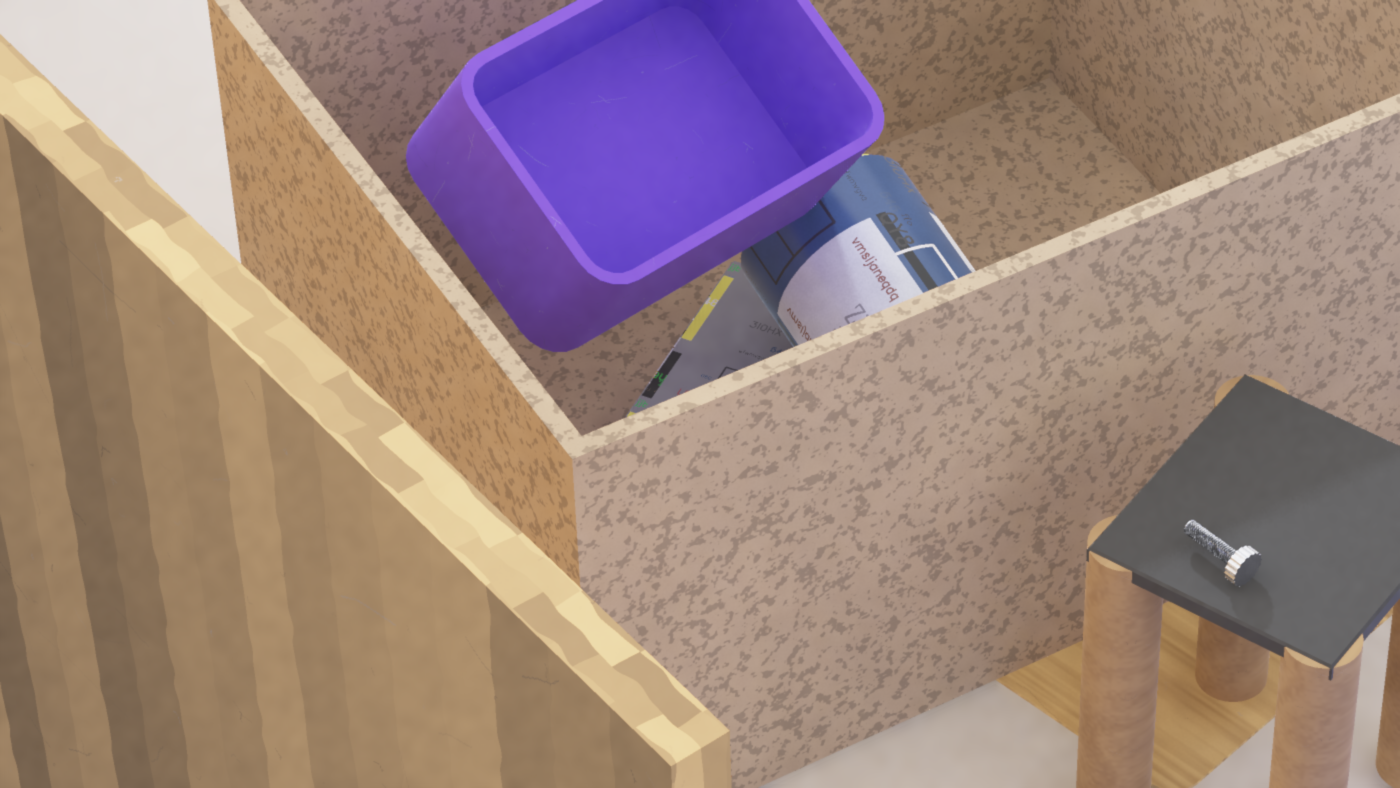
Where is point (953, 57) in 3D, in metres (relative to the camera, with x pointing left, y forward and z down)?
(-0.112, 2.082, -0.148)

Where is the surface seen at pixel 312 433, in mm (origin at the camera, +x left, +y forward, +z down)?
(113, 1374, 11)

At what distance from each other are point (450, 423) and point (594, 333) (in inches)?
3.33

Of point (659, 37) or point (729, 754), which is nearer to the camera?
point (729, 754)

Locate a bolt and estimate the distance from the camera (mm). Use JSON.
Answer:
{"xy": [1234, 560], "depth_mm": 1688}

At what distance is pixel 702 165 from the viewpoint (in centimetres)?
188.5

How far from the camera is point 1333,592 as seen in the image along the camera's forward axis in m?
1.693

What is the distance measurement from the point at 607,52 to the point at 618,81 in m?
0.013

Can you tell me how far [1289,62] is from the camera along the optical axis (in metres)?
1.919

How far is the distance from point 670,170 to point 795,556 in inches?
7.78

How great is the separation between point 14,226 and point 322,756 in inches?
7.68

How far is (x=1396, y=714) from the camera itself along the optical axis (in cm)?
180.1

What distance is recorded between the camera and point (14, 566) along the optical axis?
65.78 inches

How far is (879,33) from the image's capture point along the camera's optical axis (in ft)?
6.719

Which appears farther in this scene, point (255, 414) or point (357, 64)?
point (357, 64)

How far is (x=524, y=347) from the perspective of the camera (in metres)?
2.010

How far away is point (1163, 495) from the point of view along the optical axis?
173.0cm

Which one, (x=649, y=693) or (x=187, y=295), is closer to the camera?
(x=649, y=693)
